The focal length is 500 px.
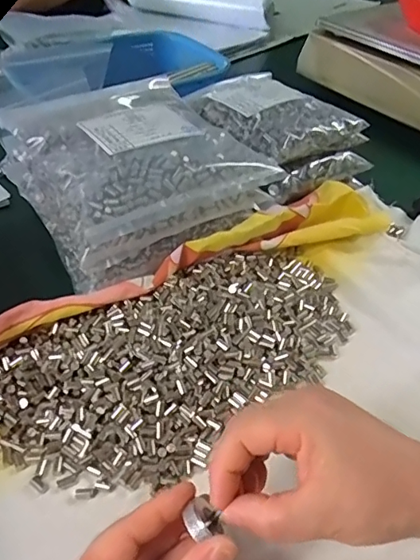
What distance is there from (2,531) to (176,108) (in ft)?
1.286

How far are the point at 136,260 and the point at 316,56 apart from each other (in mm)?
518

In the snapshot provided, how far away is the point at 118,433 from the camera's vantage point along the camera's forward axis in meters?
0.342

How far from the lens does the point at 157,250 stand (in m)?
0.442

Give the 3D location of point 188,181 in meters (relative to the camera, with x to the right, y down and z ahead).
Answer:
(-0.018, -0.083, 0.418)

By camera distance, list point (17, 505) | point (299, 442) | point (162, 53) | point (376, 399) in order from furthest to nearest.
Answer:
point (162, 53)
point (376, 399)
point (17, 505)
point (299, 442)

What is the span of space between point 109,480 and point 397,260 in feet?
1.065

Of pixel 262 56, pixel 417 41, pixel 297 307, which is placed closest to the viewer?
pixel 297 307

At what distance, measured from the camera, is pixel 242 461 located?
9.57 inches

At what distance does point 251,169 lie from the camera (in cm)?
44.9

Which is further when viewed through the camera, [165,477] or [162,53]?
[162,53]

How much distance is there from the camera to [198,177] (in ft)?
1.382

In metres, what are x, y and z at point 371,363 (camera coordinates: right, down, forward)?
(0.129, 0.066, 0.398)

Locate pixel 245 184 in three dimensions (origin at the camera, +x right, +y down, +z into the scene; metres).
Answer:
(0.031, -0.085, 0.440)

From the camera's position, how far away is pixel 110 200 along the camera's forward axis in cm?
39.0

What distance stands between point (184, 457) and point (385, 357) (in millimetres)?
180

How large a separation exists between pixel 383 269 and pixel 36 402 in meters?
0.325

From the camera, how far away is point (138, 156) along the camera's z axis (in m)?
0.419

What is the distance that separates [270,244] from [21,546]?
0.310 metres

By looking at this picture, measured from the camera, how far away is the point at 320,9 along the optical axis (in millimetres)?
1174

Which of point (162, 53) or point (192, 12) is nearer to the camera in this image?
point (162, 53)

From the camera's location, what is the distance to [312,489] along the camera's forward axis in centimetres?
23.3

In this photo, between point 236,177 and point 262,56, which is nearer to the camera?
point 236,177
